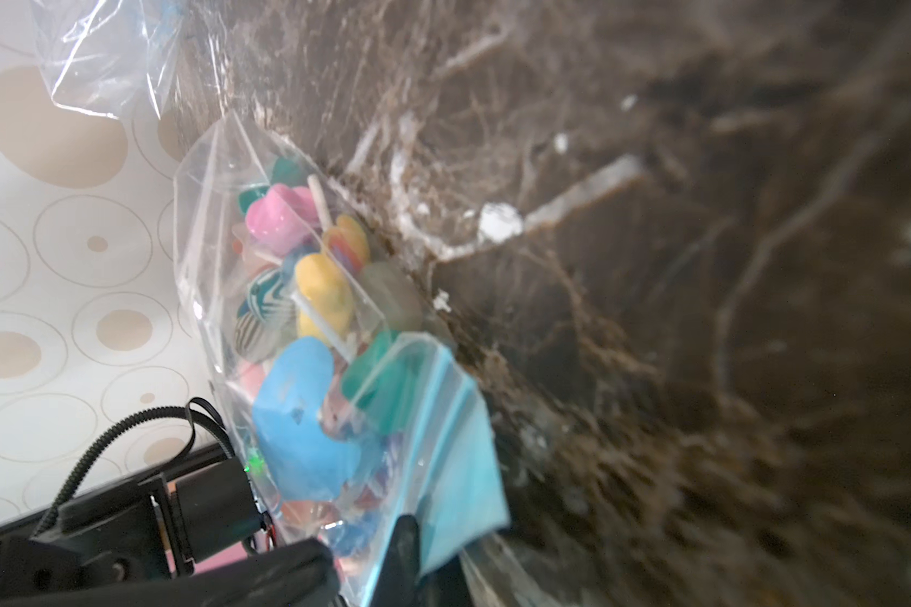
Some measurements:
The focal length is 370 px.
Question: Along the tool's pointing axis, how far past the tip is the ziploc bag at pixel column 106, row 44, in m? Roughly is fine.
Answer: 0.18

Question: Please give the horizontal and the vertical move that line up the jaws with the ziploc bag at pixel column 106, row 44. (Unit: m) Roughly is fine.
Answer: left: 0.18 / up: 0.13

